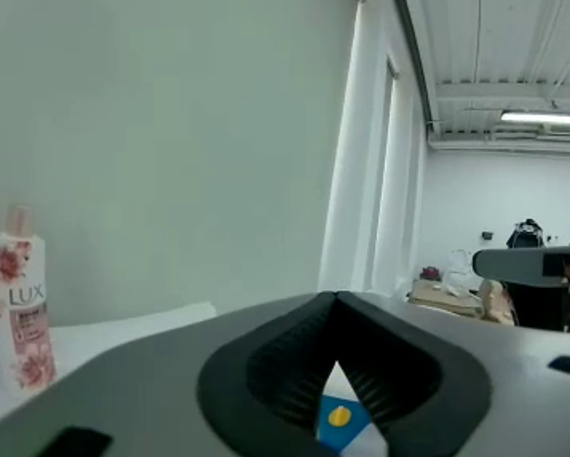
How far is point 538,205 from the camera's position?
7.454 ft

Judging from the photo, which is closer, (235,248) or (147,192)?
(147,192)

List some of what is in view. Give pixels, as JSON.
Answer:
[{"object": "blue handle", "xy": [336, 417]}]

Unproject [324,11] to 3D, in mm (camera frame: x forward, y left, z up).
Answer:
(826, -145, 987)

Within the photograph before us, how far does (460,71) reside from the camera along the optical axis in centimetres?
175.0

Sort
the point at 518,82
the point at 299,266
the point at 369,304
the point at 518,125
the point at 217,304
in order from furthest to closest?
the point at 518,125 > the point at 518,82 > the point at 299,266 > the point at 217,304 > the point at 369,304

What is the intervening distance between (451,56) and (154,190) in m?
2.69

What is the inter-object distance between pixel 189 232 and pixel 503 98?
3.12m

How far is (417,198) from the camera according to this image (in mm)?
2468

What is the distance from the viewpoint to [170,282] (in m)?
0.56

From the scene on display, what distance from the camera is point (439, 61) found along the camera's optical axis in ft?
5.67

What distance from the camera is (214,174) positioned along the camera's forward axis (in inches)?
24.07

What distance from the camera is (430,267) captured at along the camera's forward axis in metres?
3.12

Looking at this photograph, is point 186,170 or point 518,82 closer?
point 186,170

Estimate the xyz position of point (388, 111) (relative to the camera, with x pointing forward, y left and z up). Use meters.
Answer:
(1.801, -0.891, 1.013)

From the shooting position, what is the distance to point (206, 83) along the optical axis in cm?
52.4

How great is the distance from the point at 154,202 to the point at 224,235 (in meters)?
0.22

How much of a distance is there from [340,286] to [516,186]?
334.9cm
